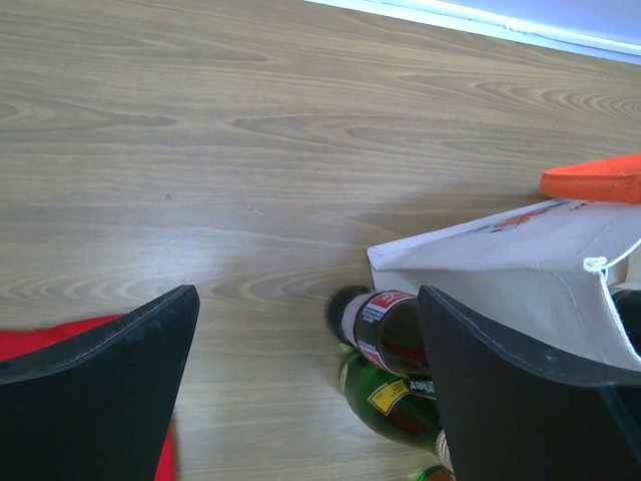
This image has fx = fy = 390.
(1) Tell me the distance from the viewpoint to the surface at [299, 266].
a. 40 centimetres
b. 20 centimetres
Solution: a. 40 centimetres
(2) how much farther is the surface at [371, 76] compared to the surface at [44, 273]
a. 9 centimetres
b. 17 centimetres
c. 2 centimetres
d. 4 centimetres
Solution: a. 9 centimetres
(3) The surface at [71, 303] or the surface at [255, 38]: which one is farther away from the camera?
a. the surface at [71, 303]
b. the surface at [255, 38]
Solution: b. the surface at [255, 38]
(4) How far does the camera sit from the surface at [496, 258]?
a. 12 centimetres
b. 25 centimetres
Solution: b. 25 centimetres
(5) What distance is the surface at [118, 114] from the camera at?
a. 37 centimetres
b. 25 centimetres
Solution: a. 37 centimetres
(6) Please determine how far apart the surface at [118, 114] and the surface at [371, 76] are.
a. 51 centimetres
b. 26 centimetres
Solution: b. 26 centimetres
